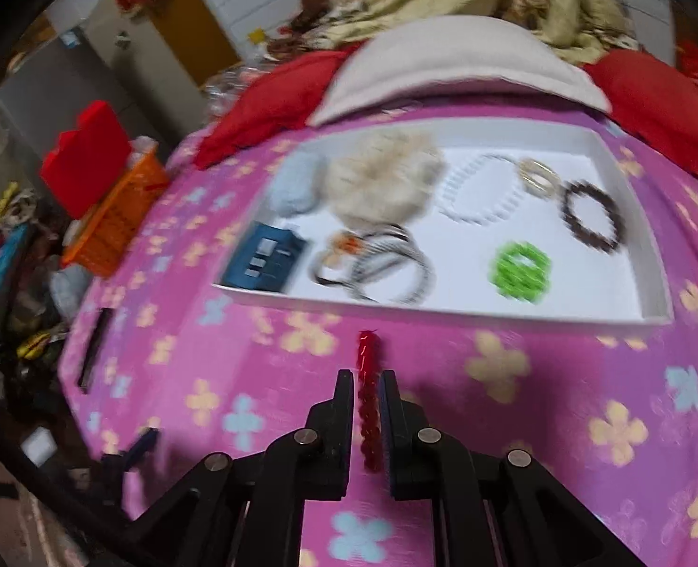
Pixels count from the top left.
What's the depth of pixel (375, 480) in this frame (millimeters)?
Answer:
137 millimeters
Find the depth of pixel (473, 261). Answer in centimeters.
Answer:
18.9 centimeters
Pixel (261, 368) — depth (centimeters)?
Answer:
20.8 centimeters
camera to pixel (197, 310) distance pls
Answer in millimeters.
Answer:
276 millimeters
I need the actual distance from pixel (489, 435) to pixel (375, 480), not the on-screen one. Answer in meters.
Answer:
0.069 meters
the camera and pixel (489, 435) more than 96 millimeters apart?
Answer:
yes
